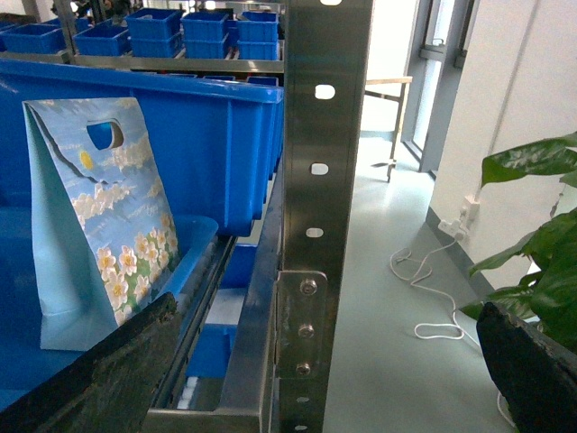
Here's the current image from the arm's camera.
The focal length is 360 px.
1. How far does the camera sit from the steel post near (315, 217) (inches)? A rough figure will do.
The distance from the camera to the steel post near (315, 217) is 11in.
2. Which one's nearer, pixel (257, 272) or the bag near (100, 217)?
Checking pixel (257, 272) against the bag near (100, 217), the one with less depth is the bag near (100, 217).
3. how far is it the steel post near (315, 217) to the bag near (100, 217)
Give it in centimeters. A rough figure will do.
The estimated distance from the bag near (100, 217) to the steel post near (315, 217) is 14cm.
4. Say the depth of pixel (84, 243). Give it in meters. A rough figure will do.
From the lens, pixel (84, 243) is about 0.22m away.
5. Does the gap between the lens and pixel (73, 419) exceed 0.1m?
no
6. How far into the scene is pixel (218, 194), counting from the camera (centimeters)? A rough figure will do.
Pixel (218, 194) sits 40cm from the camera.
